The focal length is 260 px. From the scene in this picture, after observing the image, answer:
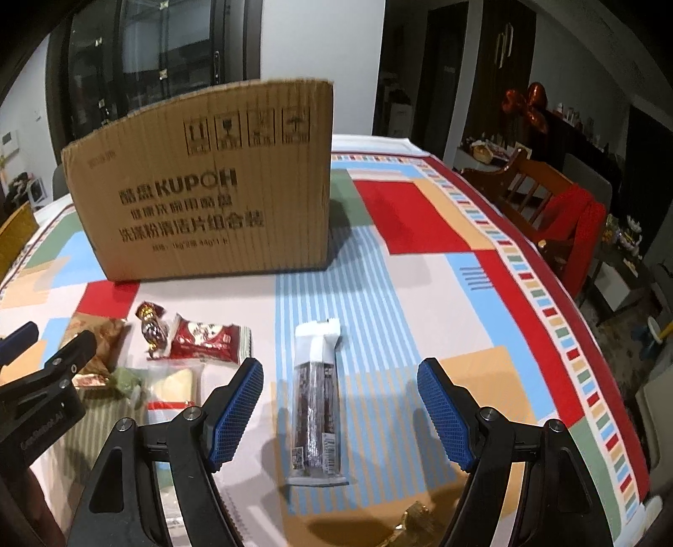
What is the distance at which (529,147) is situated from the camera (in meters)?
1.740

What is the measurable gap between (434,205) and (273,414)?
12.40 inches

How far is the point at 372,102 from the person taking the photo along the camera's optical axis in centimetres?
107.3

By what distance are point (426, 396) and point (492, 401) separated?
0.282 feet

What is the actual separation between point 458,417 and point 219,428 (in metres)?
0.077

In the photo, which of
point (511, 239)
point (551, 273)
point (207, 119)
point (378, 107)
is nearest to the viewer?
point (207, 119)

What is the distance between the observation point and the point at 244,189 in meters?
0.154

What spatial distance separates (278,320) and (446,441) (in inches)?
5.52

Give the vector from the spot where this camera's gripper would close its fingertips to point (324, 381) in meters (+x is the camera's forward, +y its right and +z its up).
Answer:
(0.011, -0.010, -0.015)

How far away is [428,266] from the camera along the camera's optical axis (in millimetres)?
236

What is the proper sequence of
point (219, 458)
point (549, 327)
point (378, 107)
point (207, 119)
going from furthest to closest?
point (378, 107) → point (549, 327) → point (207, 119) → point (219, 458)

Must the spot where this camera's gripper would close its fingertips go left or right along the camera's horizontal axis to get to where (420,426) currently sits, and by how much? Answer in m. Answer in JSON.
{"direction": "right", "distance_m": 0.047}

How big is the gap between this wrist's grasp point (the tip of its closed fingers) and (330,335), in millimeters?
34

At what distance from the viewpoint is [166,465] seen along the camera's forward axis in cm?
10.3

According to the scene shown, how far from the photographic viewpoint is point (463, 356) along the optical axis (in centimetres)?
17.1

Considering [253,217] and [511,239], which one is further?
[511,239]

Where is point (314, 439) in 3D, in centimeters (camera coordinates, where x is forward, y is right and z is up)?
(11.5, -1.3, -7.6)

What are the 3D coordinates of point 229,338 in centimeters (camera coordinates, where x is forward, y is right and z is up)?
(15.4, -7.1, -3.1)

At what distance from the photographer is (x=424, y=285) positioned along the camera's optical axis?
8.59 inches

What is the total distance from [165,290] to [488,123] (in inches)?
105.24

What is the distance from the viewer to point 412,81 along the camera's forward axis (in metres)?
2.454

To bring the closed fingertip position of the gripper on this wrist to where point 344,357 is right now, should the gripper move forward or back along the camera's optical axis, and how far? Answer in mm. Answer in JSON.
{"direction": "forward", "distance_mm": 39}

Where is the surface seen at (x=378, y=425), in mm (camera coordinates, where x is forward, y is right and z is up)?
(137, 23, -80)

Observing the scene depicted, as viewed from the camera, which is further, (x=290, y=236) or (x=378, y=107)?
(x=378, y=107)

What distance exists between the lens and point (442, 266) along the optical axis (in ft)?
0.777

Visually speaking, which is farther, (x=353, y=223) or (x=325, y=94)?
(x=353, y=223)

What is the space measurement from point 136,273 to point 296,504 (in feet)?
0.745
